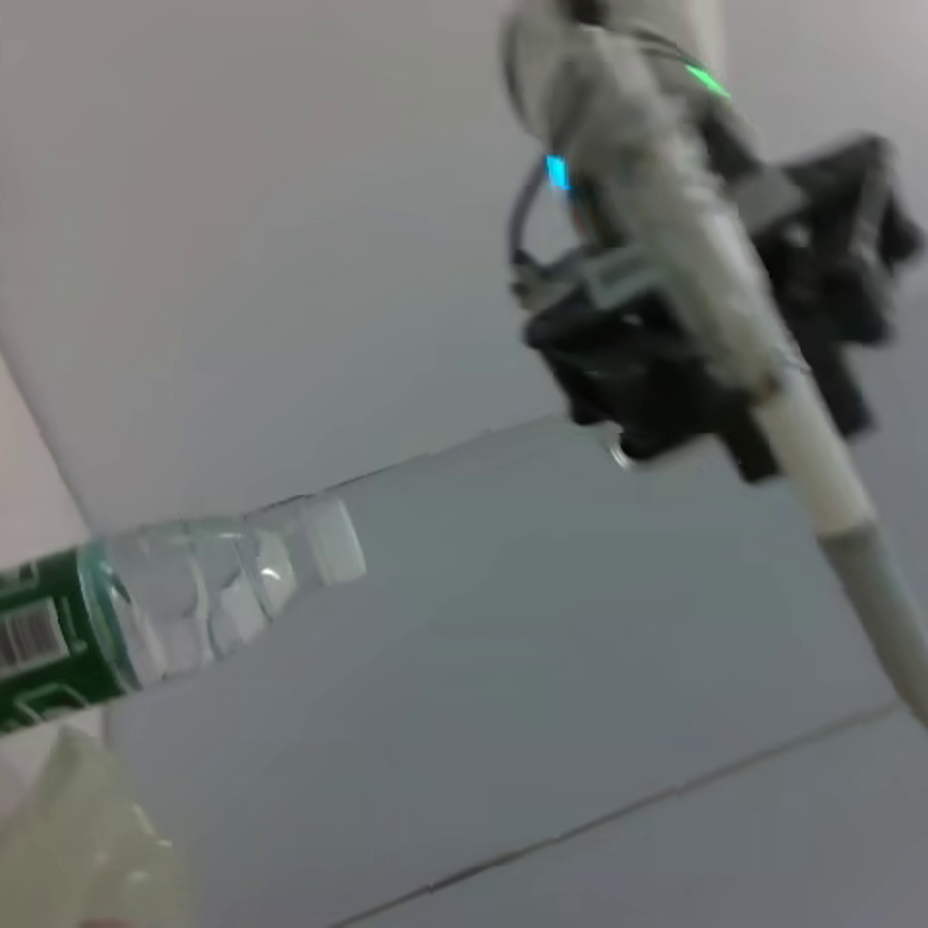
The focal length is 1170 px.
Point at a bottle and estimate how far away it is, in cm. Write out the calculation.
Position in the image: (74, 629)
Endpoints: (115, 536), (162, 679)
Apparent size = √((162 − 115)² + (679 − 536)²) = 151 px
Physical size ≈ 5.5 cm
Distance = focal length × physical size / apparent size = 1170 × 5.5 / 151 = 42.6 cm
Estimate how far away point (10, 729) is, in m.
0.423
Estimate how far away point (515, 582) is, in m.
0.792
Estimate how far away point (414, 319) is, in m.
0.880
